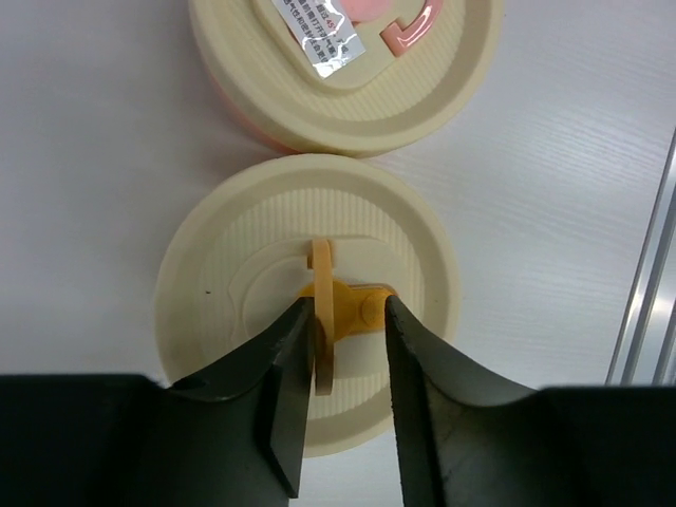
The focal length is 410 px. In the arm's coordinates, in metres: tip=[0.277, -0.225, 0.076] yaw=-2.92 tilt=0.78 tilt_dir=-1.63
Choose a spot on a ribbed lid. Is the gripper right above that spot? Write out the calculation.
Ribbed lid: pixel (233, 265)
Going straight down, the gripper lands at: (346, 307)
Offset right in the image ≈ -0.039 m
Offset up in the image ≈ 0.016 m
Image right, in the arm's axes = (cos(yaw), sin(yaw)) = (cos(-2.92), sin(-2.92)) = (-0.976, -0.220)
Image up, in the arm's axes = (-sin(yaw), cos(yaw)) = (0.220, -0.976)
Move = offset right × image right + offset up × image up = -0.039 × (-0.976, -0.220) + 0.016 × (0.220, -0.976) = (0.042, -0.007) m
Target = tip + move = (0.277, -0.225) + (0.042, -0.007) = (0.319, -0.232) m
Length of the move = √(0.042² + (-0.007)²) = 0.043 m
Lined up (within 0.02 m)? 0.043 ≥ 0.02, so no
